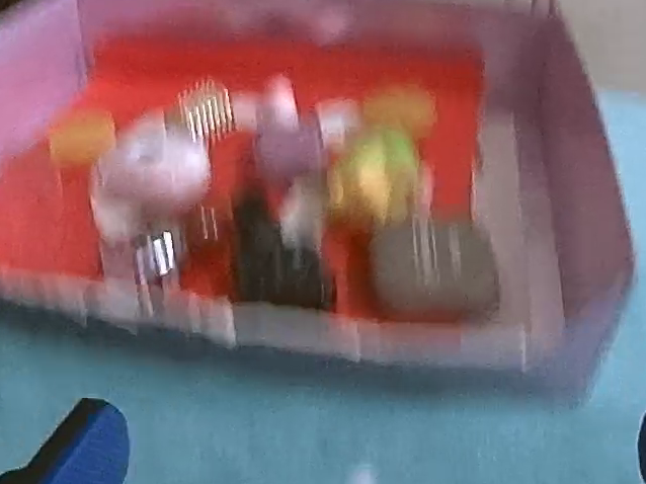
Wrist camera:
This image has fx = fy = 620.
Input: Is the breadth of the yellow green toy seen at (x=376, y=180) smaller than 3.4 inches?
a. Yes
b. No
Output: a
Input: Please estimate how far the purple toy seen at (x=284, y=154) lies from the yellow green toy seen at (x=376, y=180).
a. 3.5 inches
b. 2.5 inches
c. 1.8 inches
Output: b
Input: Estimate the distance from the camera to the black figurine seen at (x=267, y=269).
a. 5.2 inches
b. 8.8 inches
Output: b
